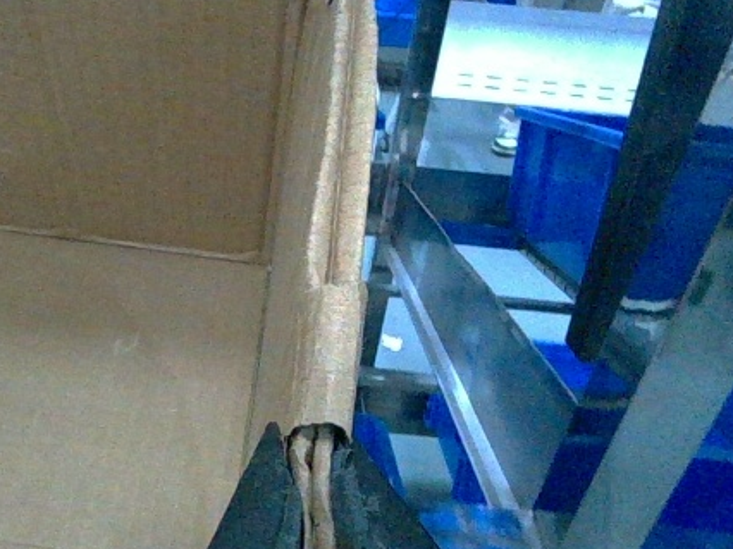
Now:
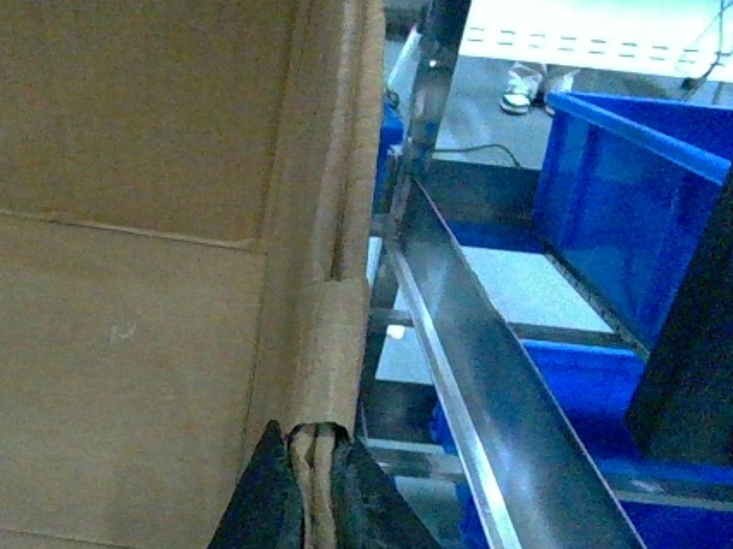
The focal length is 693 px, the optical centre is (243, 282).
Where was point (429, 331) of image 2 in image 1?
[413, 299]
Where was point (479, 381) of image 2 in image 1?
[451, 322]
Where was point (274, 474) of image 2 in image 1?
on the gripper
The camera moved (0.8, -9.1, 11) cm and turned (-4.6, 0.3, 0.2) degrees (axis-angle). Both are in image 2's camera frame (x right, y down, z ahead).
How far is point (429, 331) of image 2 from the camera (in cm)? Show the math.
In image 1: (413, 299)
Lens distortion: small
Without the rotation = (413, 299) rotated by (4.6, -0.3, -0.2) degrees = (409, 243)
Disparity in y = 243 - 331 = -88 px
Pixels from centre = 243 - 282 = -39 px
Depth = (focal length × move down - pixels from centre × move ahead) / disparity = (693 × (-9.1) - (-39) × 11) / (-88) = (-6306.3 - (-429)) / (-88) = -5877.3 / (-88) = 66.8 cm
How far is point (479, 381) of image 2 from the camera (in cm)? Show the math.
In image 1: (451, 322)
Lens distortion: small
Without the rotation = (451, 322) rotated by (4.6, -0.3, -0.2) degrees = (447, 266)
Disparity in y = 266 - 381 = -115 px
Pixels from centre = 266 - 282 = -16 px
Depth = (focal length × move down - pixels from centre × move ahead) / disparity = (693 × (-9.1) - (-16) × 11) / (-115) = (-6306.3 - (-176)) / (-115) = -6130.3 / (-115) = 53.3 cm
